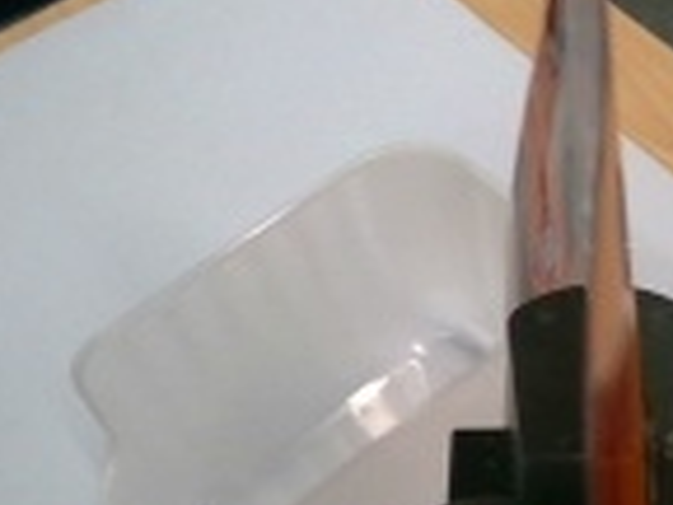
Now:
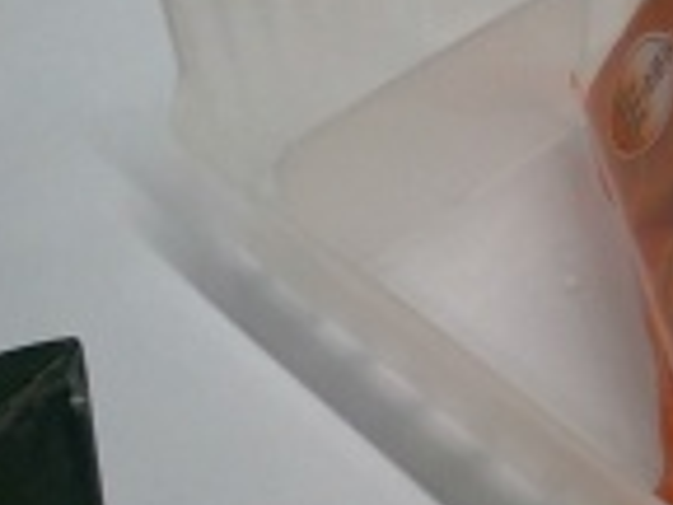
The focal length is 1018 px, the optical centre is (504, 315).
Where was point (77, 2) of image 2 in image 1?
[60, 194]
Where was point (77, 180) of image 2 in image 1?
[40, 444]
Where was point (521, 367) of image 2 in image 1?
out of view
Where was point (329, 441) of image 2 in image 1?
out of view
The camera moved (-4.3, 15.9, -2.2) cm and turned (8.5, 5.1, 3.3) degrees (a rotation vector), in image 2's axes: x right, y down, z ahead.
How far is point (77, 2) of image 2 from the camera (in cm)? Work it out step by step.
Same point in image 1: (60, 194)
Lens distortion: small
Corrected for the turn = (60, 194) rotated by (-8.5, -5.1, -3.3) degrees = (-52, 373)
Disparity in y = 373 − 2 = 371 px
Pixels from centre = 373 − 315 = 58 px
Depth = (focal length × move down − pixels from centre × move ahead) / disparity = (1018 × 15.9 − 58 × (-2.2)) / 371 = (16186.2 − (-127.6)) / 371 = 16313.8 / 371 = 44.0 cm
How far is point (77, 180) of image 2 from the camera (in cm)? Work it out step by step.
Same point in image 1: (40, 444)
Lens distortion: small
Corrected for the turn = (40, 444) rotated by (-8.5, -5.1, -3.3) degrees = (-79, 644)
Disparity in y = 644 − 180 = 464 px
Pixels from centre = 644 − 315 = 329 px
Depth = (focal length × move down − pixels from centre × move ahead) / disparity = (1018 × 15.9 − 329 × (-2.2)) / 464 = (16186.2 − (-723.8)) / 464 = 16910 / 464 = 36.4 cm
